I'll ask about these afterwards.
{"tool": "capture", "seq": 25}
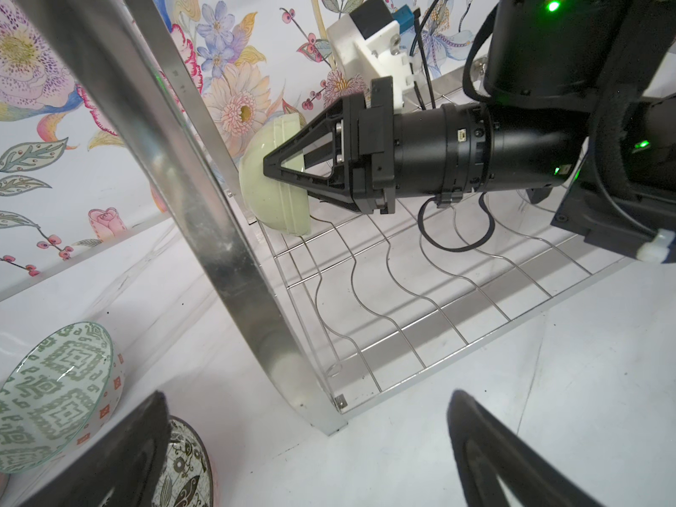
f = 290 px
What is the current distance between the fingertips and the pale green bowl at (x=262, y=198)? Approximately 0.202 m.
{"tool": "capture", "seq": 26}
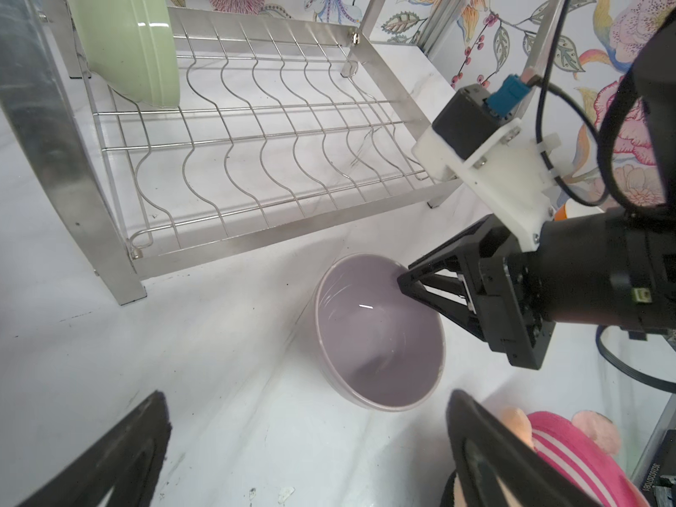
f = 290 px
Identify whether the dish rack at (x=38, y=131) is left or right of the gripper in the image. Left.
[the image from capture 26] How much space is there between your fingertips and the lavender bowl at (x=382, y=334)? 0.197 m, roughly.
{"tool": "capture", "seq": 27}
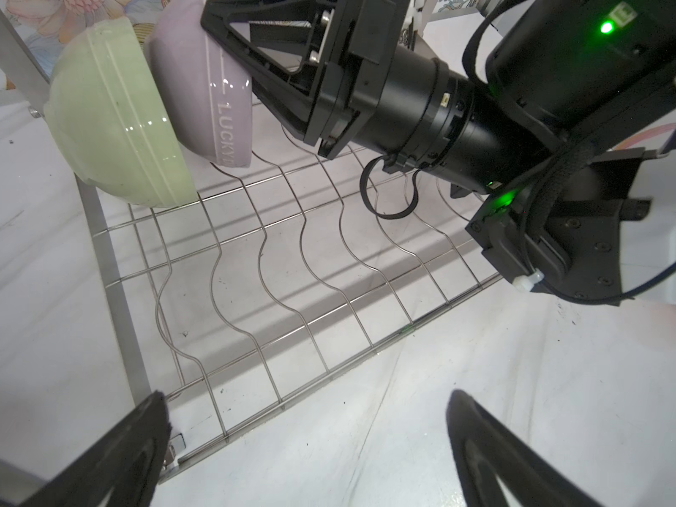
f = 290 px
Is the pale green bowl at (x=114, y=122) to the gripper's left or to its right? The answer is left.
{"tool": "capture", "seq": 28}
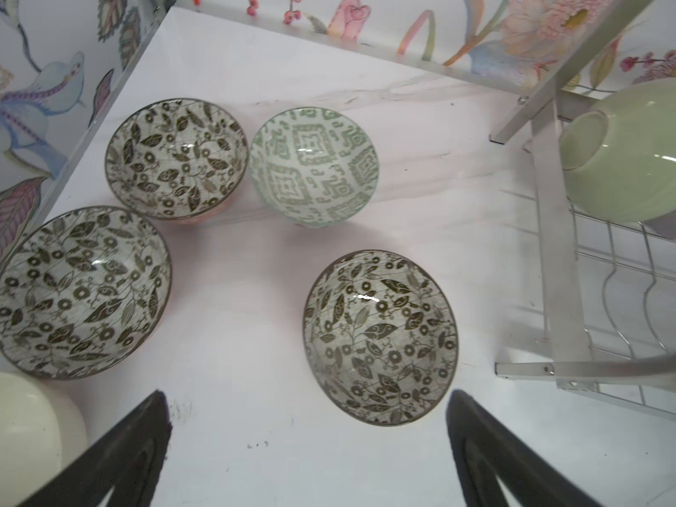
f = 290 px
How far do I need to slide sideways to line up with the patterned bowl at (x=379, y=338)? Looks like 0.065 m right.
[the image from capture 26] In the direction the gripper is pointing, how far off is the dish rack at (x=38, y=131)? Approximately 0.057 m.
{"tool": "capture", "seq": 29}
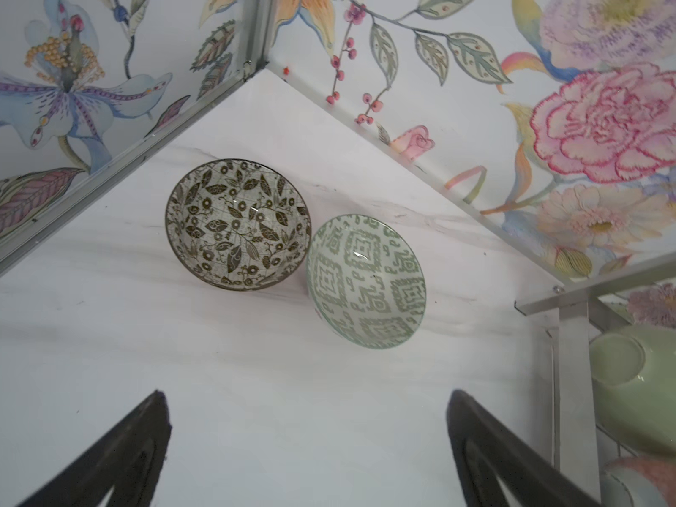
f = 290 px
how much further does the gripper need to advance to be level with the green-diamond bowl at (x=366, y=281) Looks like 0.194 m.
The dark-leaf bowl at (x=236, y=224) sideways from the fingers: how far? Just about 0.069 m left.
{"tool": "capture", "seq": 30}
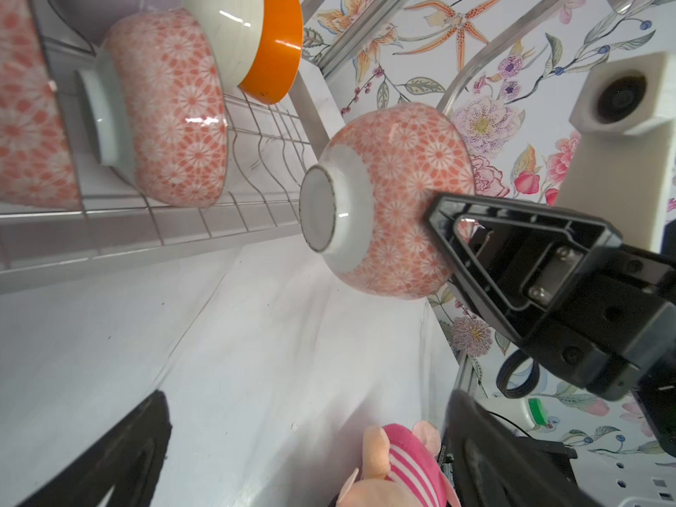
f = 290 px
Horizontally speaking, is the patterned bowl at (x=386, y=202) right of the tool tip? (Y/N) Y.
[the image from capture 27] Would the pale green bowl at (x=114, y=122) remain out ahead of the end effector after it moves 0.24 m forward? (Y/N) N.
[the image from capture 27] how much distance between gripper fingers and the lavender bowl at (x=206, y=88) About 0.176 m from the lavender bowl at (x=206, y=88).
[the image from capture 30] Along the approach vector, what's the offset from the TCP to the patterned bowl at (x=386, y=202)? About 0.072 m, forward only.
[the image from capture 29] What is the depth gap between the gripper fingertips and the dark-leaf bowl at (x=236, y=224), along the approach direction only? Roughly 0.202 m.
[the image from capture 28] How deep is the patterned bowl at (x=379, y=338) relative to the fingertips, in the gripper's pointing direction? Around 0.131 m forward.
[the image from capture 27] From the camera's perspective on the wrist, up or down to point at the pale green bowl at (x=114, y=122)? Up from the camera's view.
